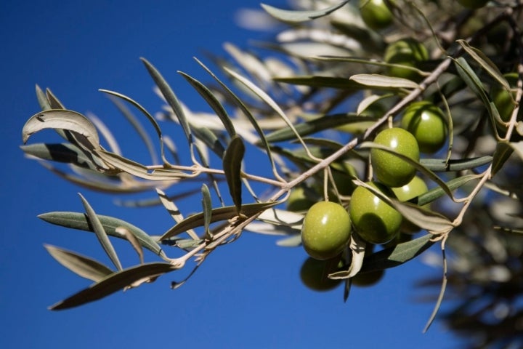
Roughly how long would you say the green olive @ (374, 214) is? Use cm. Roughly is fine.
~2 cm
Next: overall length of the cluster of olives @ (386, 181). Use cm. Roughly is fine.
~8 cm
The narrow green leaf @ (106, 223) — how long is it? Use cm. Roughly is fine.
~5 cm
